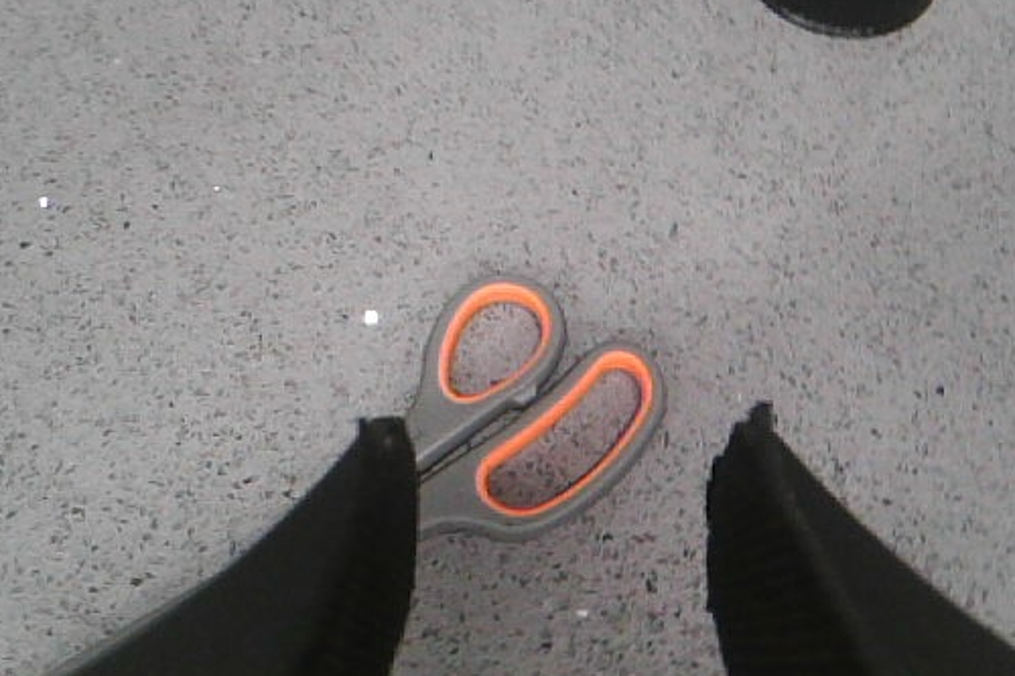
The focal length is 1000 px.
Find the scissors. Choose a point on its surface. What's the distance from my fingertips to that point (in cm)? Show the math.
Where the fingertips would meet: pixel (568, 491), depth: about 11.6 cm
Scissors: pixel (469, 435), depth: about 29.7 cm
Forward = object depth - fingertip depth = 29.7 - 11.6 = 18.1 cm
Right of the fingertips: about -3.0 cm
Down from the fingertips: about 3.5 cm
Distance = sqrt(forward^2 + right^2 + down^2) = sqrt(18.1^2 + (-3.0)^2 + 3.5^2) = 18.7 cm
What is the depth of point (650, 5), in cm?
40.1
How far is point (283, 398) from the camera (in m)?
0.306
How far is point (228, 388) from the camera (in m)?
0.307
